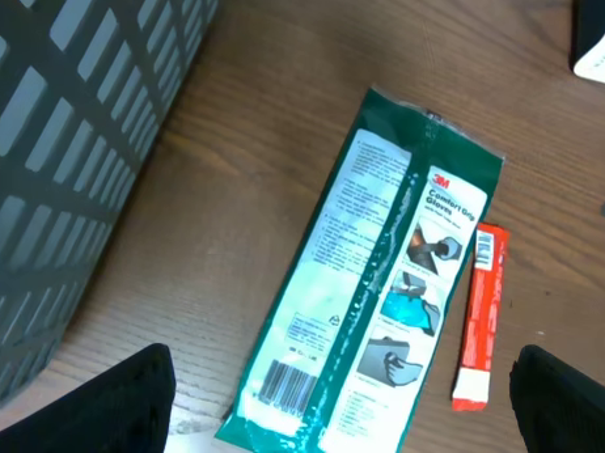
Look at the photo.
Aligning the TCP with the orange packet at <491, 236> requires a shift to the right.
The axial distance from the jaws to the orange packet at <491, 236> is 25.7 centimetres.
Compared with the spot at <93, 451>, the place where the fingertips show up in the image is higher.
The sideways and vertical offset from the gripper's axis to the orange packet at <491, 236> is 13.4 centimetres right and 10.6 centimetres down.
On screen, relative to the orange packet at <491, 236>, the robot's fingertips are lower.
